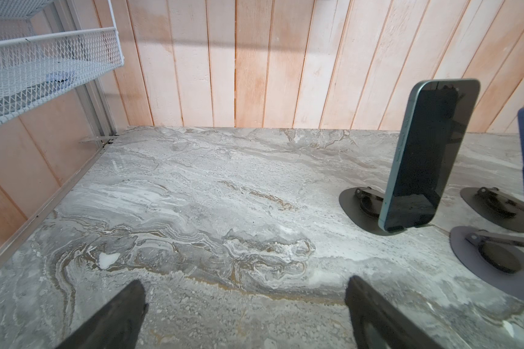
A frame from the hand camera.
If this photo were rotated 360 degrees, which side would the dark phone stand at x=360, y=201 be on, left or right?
right

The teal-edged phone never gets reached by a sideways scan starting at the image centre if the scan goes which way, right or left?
left

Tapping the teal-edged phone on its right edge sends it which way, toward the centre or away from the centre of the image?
toward the centre

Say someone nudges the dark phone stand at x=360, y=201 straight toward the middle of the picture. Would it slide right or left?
left

